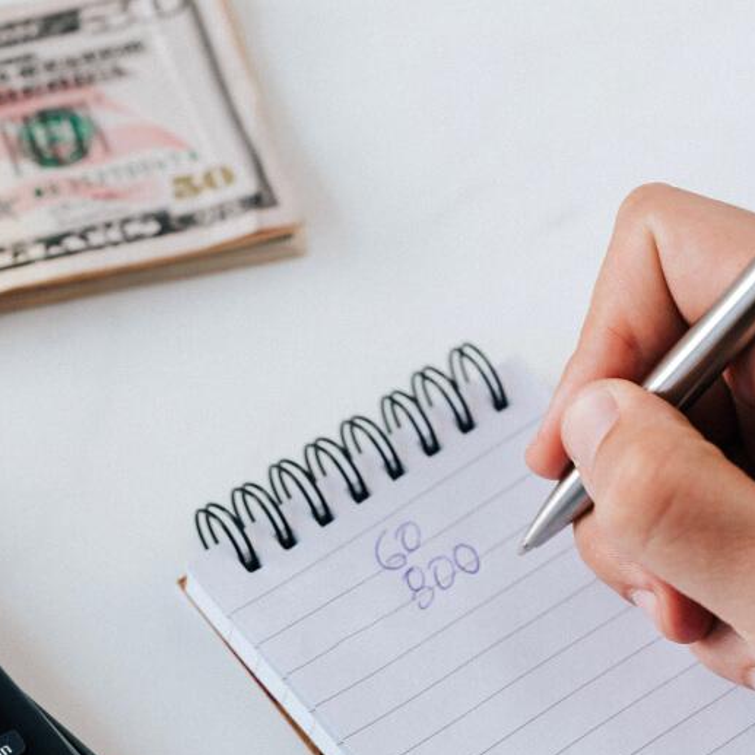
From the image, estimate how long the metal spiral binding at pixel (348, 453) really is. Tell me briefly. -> Along its longest axis, the metal spiral binding at pixel (348, 453) measures 2.6 inches.
